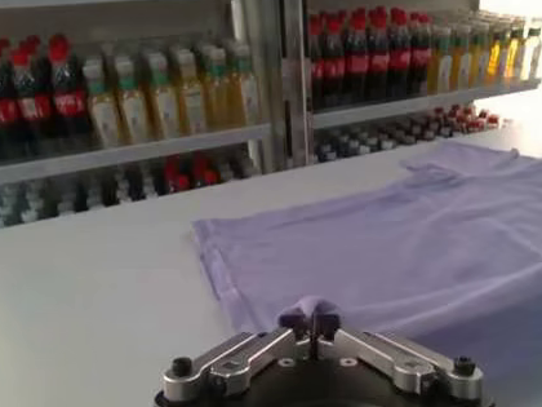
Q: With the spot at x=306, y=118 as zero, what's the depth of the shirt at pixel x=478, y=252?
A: -64.3 cm.
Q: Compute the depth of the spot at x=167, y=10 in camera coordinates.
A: 128.1 cm.
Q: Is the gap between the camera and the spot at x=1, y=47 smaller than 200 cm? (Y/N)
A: Y.
